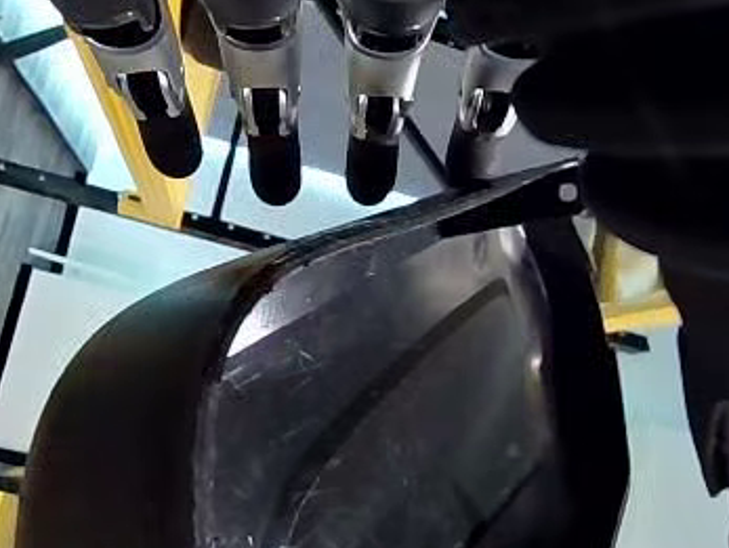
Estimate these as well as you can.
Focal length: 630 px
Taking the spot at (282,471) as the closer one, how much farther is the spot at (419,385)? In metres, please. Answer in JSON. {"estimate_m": 0.052}
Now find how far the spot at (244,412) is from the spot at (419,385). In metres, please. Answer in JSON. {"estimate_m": 0.080}
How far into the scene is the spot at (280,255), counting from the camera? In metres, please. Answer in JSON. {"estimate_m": 0.124}
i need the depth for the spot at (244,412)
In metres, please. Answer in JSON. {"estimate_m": 0.169}
